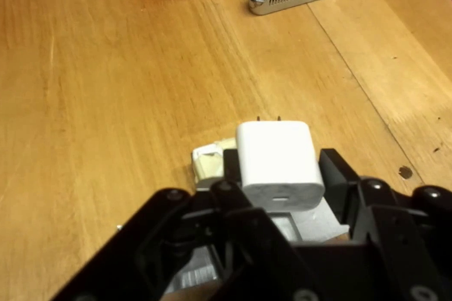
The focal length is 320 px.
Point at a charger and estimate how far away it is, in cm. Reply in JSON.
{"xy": [283, 188], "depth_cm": 15.5}
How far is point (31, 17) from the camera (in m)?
0.298
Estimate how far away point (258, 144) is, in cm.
16.7
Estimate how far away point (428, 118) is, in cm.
25.7
